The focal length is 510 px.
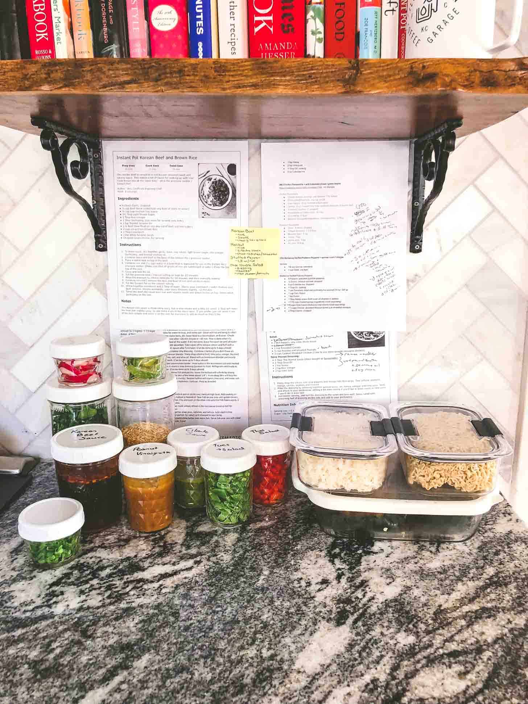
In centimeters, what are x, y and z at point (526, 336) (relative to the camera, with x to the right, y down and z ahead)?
(54, -3, 105)

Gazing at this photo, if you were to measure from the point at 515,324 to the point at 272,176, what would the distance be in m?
0.58

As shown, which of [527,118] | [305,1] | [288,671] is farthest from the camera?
[527,118]

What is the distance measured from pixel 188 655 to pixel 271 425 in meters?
0.45

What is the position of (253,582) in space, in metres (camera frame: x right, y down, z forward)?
(-0.02, 0.35, 0.76)

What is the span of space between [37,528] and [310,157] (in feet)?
2.68

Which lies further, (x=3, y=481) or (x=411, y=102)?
(x=3, y=481)

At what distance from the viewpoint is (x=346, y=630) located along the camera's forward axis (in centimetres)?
68

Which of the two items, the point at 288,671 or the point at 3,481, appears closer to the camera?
the point at 288,671

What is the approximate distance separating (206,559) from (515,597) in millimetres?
465

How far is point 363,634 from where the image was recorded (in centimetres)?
67

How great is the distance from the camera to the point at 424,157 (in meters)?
0.94

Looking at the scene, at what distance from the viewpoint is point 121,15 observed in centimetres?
75

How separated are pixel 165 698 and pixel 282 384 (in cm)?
62

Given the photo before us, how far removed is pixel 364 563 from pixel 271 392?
15.8 inches

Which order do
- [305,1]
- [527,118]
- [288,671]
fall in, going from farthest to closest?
[527,118], [305,1], [288,671]

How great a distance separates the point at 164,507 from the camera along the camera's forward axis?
883mm

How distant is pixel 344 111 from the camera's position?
2.52 ft

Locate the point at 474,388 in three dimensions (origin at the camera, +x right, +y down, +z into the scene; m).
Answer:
(0.45, 0.08, 1.08)

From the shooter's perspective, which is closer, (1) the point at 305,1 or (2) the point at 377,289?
(1) the point at 305,1

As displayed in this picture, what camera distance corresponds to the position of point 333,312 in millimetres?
1056

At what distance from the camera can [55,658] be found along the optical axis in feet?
2.09

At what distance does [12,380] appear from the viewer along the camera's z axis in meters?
1.10
